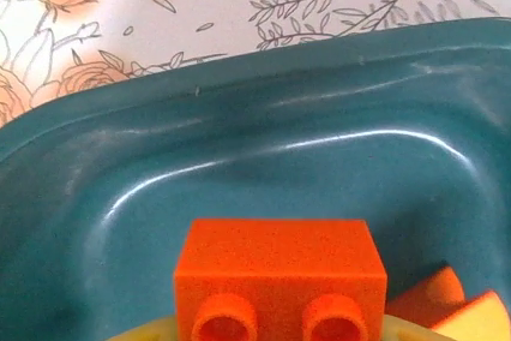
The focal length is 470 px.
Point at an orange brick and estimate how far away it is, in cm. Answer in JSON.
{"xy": [281, 297], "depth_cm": 7.3}
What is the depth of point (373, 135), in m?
0.144
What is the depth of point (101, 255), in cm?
14.6
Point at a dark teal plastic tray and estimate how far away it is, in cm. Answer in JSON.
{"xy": [484, 141], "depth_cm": 13.5}
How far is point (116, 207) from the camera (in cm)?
14.5
